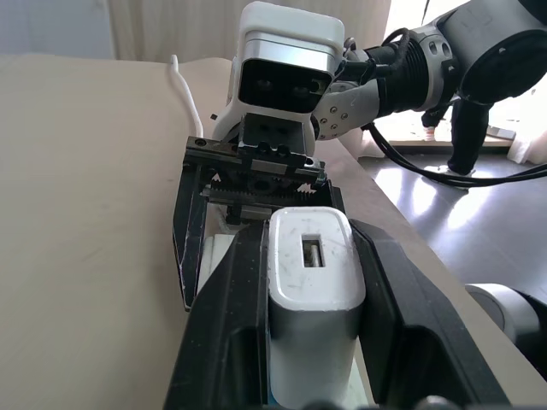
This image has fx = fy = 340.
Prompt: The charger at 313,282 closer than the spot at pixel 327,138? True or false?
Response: True.

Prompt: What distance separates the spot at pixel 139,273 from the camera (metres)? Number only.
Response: 0.191

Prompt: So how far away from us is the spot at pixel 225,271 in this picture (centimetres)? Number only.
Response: 7.3

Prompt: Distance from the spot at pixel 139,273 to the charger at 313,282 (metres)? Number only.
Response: 0.144

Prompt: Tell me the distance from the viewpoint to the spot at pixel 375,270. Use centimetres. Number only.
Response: 7.2

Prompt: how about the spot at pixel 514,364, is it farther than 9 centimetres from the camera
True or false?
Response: True.

